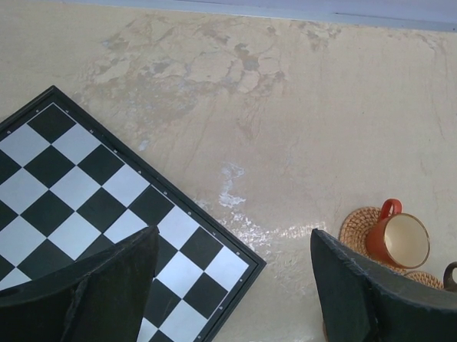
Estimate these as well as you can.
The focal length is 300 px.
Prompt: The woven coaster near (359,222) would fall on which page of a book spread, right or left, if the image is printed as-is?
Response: right

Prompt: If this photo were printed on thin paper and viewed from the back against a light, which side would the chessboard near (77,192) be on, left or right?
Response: right

